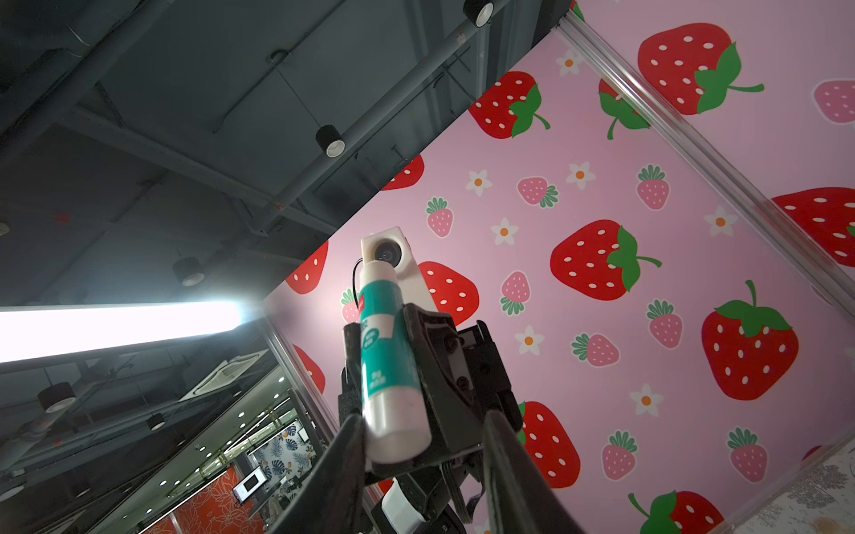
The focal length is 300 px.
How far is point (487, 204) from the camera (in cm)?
70.8
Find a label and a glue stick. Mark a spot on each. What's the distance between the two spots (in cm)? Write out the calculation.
Label: at (390, 370), depth: about 10.4 cm
Glue stick: at (393, 401), depth: about 9.7 cm
Gap across the image: about 0.7 cm
Depth gap = 10.4 - 9.7 = 0.7 cm
Distance = sqrt(gap across the image^2 + depth gap^2) = sqrt(0.7^2 + 0.7^2) = 1.0 cm
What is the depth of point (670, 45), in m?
0.561
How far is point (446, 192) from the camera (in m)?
0.727
